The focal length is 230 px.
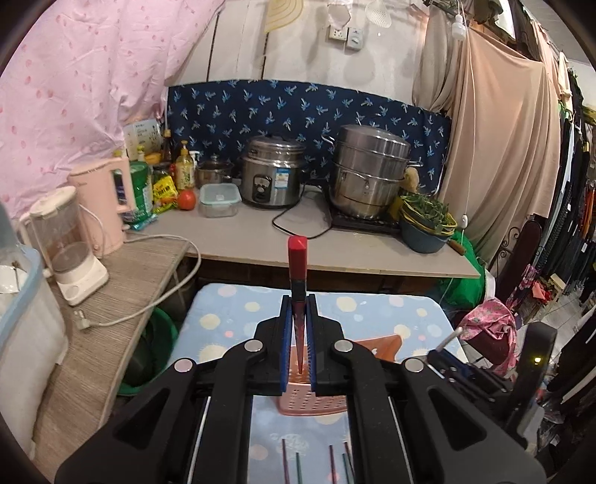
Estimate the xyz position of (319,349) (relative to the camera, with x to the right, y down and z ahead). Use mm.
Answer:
(8, 40, 79)

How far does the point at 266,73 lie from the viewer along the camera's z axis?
90.0 cm

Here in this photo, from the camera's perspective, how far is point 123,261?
18.35 inches

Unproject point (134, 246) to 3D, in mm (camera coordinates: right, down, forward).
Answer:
(-464, 13, 525)

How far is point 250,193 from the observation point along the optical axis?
0.835m

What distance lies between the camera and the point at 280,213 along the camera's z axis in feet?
2.798

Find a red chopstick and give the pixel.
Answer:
[297, 268]

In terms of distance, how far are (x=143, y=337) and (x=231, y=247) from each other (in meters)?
0.400

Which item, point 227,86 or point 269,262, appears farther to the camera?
point 227,86

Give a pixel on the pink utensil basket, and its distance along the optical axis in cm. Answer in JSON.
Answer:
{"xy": [309, 404], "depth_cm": 28.6}

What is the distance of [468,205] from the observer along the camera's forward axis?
1.024 metres

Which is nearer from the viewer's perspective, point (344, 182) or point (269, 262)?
point (269, 262)

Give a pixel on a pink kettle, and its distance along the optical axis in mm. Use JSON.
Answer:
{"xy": [104, 201], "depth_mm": 426}

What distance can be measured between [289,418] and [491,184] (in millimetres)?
1404

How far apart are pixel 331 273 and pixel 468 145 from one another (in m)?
0.931

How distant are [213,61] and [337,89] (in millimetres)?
648

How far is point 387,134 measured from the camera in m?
0.668

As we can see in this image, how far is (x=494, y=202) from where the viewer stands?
3.108 ft

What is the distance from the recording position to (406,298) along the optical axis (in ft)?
1.963

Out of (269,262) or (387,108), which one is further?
(387,108)
